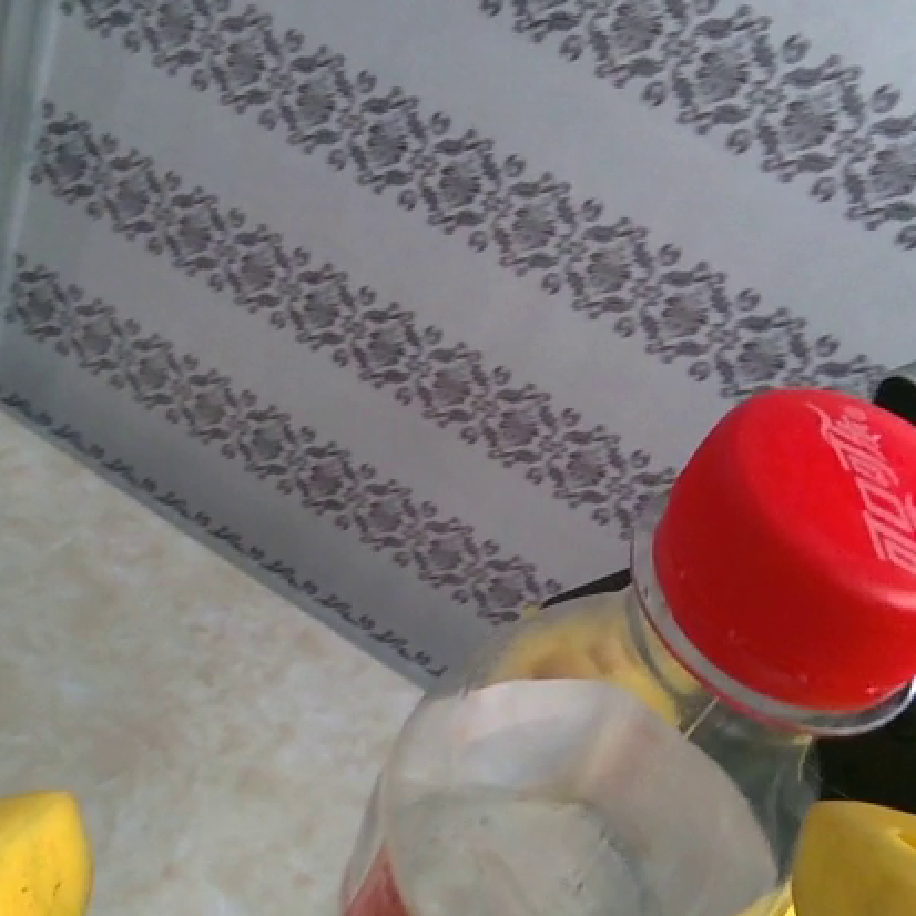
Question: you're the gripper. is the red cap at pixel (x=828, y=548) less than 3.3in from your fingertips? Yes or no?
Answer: Yes

